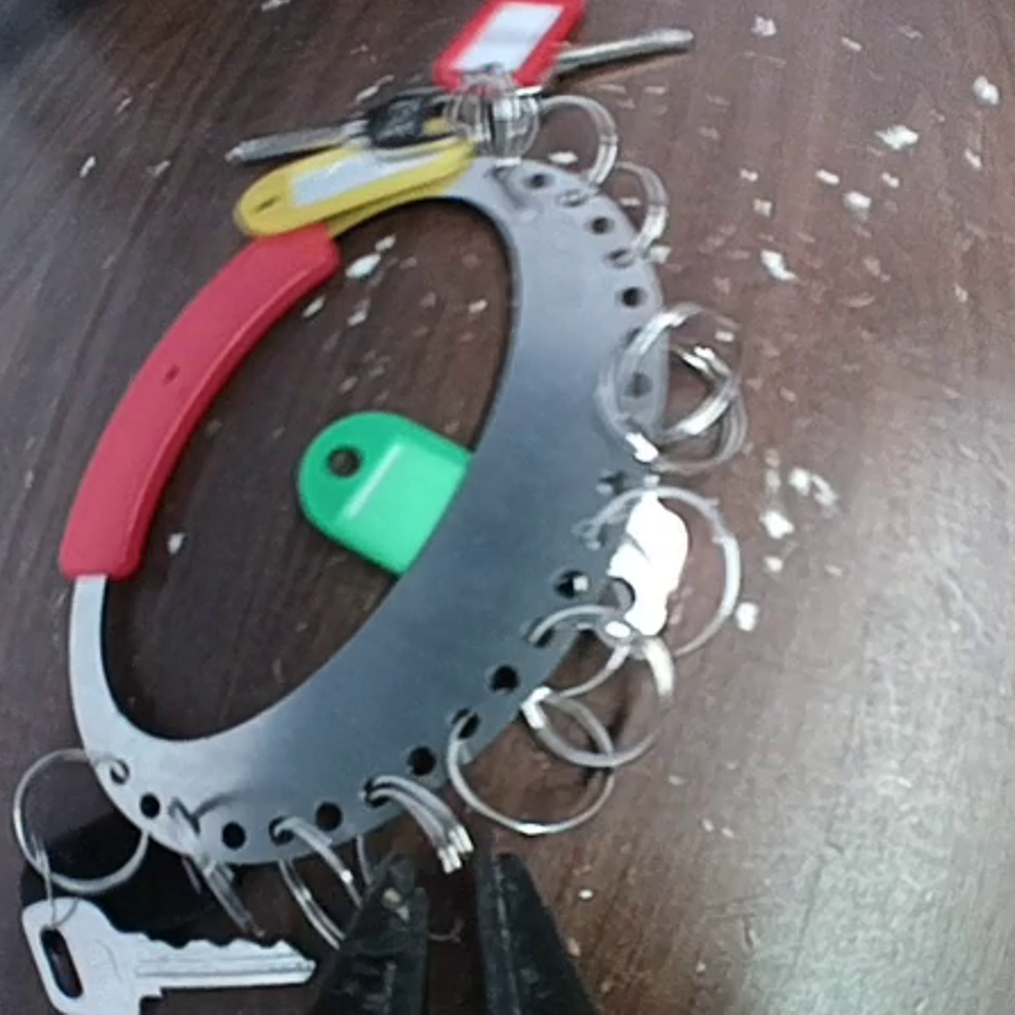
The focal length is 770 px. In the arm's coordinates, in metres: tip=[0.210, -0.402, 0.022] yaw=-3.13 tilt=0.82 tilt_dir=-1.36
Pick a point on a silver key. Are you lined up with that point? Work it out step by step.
Silver key: pixel (121, 970)
Going straight down, the gripper lands at: (467, 873)
Gap right in the image ≈ -0.058 m
Gap up in the image ≈ -0.023 m
Image right, in the arm's axes = (cos(yaw), sin(yaw)) = (cos(-3.13), sin(-3.13)) = (-1.000, -0.012)
Image up, in the arm's axes = (-sin(yaw), cos(yaw)) = (0.012, -1.000)
Move = gap right · image right + gap up · image up = -0.058 · (-1.000, -0.012) + (-0.023) · (0.012, -1.000) = (0.058, 0.024) m
New position = tip + move = (0.210, -0.402) + (0.058, 0.024) = (0.268, -0.378) m
Distance to move = √(0.058² + 0.024²) = 0.063 m
Lined up (within 0.02 m)? 0.063 ≥ 0.02, so no
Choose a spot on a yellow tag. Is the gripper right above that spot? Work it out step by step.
Yellow tag: pixel (324, 185)
Going straight down, the gripper lands at: (467, 873)
Gap right in the image ≈ -0.026 m
Gap up in the image ≈ 0.124 m
Image right, in the arm's axes = (cos(yaw), sin(yaw)) = (cos(-3.13), sin(-3.13)) = (-1.000, -0.012)
Image up, in the arm's axes = (-sin(yaw), cos(yaw)) = (0.012, -1.000)
Move = gap right · image right + gap up · image up = -0.026 · (-1.000, -0.012) + 0.124 · (0.012, -1.000) = (0.027, -0.124) m
New position = tip + move = (0.210, -0.402) + (0.027, -0.124) = (0.237, -0.526) m
Distance to move = √(0.027² + (-0.124)²) = 0.127 m
Lined up (within 0.02 m)? 0.127 ≥ 0.02, so no
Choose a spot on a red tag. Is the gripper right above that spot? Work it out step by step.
Red tag: pixel (526, 19)
Going straight down, the gripper lands at: (467, 873)
Gap right in the image ≈ 0.018 m
Gap up in the image ≈ 0.168 m
Image right, in the arm's axes = (cos(yaw), sin(yaw)) = (cos(-3.13), sin(-3.13)) = (-1.000, -0.012)
Image up, in the arm's axes = (-sin(yaw), cos(yaw)) = (0.012, -1.000)
Move = gap right · image right + gap up · image up = 0.018 · (-1.000, -0.012) + 0.168 · (0.012, -1.000) = (-0.016, -0.168) m
New position = tip + move = (0.210, -0.402) + (-0.016, -0.168) = (0.194, -0.570) m
Distance to move = √((-0.016)² + (-0.168)²) = 0.169 m
Lined up (within 0.02 m)? 0.169 ≥ 0.02, so no
